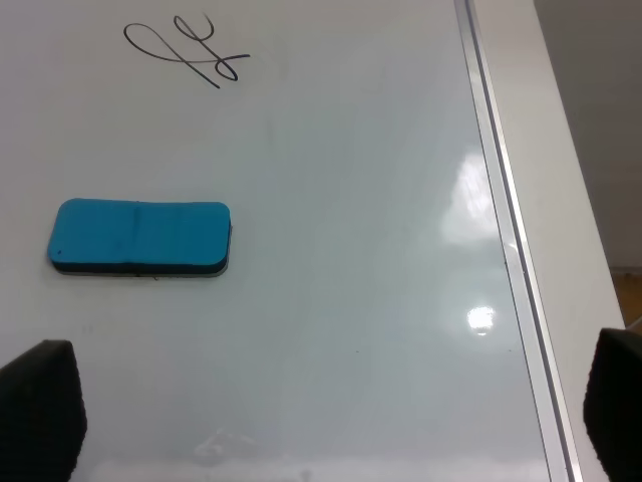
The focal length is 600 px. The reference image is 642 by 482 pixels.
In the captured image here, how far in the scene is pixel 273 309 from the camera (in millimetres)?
379

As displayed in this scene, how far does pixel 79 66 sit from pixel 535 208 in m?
0.369

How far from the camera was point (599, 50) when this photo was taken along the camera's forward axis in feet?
2.519

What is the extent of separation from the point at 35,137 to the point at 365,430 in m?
0.311

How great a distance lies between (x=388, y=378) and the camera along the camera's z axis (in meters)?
0.357

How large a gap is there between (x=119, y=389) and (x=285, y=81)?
10.90 inches

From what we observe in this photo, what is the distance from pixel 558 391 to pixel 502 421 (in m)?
0.042

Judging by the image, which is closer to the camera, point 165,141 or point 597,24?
point 165,141

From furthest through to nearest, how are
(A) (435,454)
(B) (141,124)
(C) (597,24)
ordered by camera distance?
(C) (597,24) → (B) (141,124) → (A) (435,454)

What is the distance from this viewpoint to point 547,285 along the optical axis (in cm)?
40.2

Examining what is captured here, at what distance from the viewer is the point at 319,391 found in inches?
13.79

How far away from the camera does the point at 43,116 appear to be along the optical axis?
1.483 ft

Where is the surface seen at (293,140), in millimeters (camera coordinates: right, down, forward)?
(-19, -80, 461)

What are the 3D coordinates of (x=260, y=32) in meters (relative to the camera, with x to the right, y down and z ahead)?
(-0.051, -0.185, 0.530)

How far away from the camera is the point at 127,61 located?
49.4cm

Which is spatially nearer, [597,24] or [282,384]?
[282,384]

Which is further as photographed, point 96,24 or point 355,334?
point 96,24

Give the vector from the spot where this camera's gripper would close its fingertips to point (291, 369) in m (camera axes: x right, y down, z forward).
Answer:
(-0.021, 0.043, 0.238)

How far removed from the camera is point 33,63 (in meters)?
0.486

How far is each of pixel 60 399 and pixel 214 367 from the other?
252mm

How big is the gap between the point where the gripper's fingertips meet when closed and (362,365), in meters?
0.246

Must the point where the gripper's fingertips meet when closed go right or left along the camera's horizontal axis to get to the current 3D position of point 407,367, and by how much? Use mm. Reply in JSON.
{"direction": "right", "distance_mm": 48}

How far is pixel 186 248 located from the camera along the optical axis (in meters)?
0.375

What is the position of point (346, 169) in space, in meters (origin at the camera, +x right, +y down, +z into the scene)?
(0.021, -0.056, 0.450)

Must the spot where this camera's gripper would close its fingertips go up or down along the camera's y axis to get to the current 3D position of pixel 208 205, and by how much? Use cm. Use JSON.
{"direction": "up", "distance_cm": 5.6}

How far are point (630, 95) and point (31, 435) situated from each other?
2.931ft

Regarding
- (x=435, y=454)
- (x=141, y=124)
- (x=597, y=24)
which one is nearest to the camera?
(x=435, y=454)
